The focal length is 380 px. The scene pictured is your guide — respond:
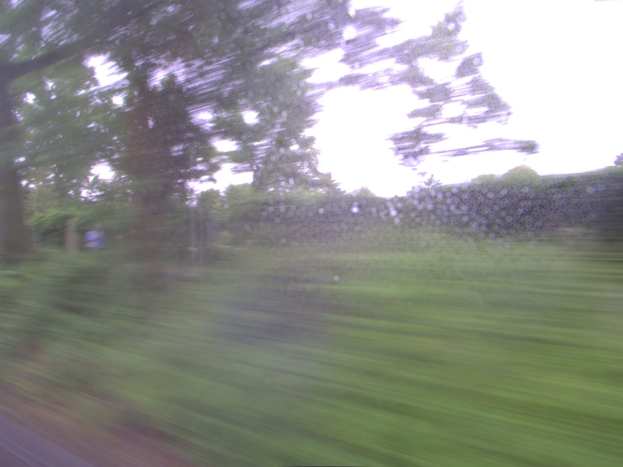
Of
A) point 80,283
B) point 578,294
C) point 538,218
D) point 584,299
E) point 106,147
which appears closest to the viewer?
point 578,294

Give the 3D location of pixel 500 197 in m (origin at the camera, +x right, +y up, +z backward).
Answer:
(4.49, 0.83, -8.96)

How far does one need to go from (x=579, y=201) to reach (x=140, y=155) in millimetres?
8483

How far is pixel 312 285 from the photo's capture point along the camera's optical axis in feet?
8.63

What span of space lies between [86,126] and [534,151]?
13548 mm

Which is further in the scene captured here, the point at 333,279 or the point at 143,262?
the point at 143,262

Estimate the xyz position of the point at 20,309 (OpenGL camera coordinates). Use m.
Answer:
(-3.73, -0.94, -5.03)

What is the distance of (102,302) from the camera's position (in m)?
4.26

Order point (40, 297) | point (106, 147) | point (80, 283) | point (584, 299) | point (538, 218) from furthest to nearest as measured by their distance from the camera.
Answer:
point (538, 218) → point (80, 283) → point (40, 297) → point (106, 147) → point (584, 299)

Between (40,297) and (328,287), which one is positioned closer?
(328,287)

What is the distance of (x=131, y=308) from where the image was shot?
4.21 meters

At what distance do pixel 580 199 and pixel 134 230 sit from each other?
8760mm

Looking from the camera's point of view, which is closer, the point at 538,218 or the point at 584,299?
the point at 584,299

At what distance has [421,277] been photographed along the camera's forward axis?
2151 mm

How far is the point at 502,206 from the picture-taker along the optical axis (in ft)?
29.3

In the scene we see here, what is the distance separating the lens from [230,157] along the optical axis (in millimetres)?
14485

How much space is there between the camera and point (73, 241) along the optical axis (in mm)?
20659

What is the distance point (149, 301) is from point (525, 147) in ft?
41.6

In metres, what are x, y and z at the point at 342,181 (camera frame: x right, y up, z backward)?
(5.82, 9.46, -71.88)

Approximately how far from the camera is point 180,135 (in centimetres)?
523

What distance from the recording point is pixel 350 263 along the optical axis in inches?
96.5

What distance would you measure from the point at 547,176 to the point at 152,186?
27.9 feet

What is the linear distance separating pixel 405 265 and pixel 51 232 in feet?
82.8
